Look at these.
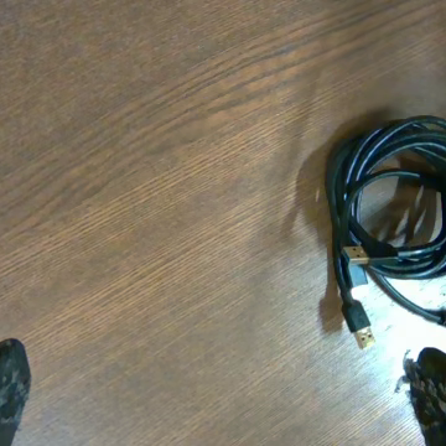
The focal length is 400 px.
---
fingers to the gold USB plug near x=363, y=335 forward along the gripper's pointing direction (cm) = 15
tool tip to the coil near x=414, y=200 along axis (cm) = 21
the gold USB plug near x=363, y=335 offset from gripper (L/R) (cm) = right by 9
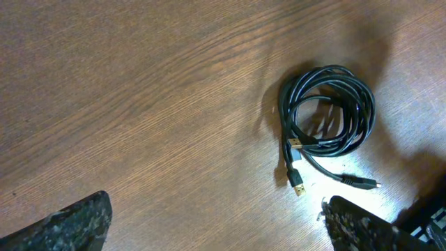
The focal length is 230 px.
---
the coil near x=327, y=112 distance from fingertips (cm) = 26
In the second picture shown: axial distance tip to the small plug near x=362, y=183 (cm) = 17
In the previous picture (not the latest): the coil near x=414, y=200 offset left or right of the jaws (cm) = right by 14
